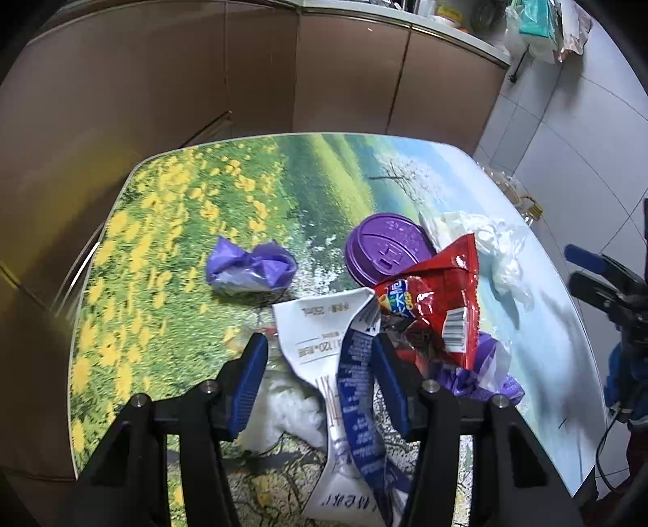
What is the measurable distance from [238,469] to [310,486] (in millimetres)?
46

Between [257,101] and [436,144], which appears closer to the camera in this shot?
[436,144]

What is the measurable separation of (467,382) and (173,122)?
52.9 centimetres

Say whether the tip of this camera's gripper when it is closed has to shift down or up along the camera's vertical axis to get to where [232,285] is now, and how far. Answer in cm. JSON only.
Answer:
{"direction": "up", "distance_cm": 2.6}

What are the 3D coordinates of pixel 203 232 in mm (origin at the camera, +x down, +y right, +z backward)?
(-38, -111, -214)

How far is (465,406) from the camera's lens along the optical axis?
67 millimetres

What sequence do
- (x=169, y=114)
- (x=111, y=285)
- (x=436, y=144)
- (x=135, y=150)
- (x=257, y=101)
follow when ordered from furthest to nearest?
(x=257, y=101), (x=436, y=144), (x=169, y=114), (x=135, y=150), (x=111, y=285)

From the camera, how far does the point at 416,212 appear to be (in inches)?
10.11

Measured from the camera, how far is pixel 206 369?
14.7cm

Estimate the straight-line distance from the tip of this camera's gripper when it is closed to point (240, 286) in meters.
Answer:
0.069

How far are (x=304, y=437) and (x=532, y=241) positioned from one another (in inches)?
14.94

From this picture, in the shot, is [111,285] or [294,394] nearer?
[294,394]

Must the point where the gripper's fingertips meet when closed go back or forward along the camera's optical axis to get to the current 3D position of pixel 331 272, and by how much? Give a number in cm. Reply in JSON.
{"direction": "forward", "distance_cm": 7.1}

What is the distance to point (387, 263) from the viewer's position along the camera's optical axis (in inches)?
7.47

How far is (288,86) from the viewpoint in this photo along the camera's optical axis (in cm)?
81.3

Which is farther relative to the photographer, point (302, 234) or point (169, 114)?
point (169, 114)

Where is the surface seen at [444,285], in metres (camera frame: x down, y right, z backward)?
(0.007, 0.070, -0.129)

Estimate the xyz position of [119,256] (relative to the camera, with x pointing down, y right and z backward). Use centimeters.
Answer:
(-1.7, -20.4, -18.9)

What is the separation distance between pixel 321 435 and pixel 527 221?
0.901 meters

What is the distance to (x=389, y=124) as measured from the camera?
968mm

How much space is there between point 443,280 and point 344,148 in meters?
0.266

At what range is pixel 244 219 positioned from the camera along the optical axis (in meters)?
0.227

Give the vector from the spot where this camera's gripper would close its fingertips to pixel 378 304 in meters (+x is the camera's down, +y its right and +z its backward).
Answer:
(-0.017, 0.032, -0.004)

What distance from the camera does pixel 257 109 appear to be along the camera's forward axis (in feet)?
2.102

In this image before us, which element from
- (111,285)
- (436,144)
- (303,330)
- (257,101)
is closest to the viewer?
(303,330)

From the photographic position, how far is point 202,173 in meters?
0.267

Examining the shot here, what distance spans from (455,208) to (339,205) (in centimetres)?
15.1
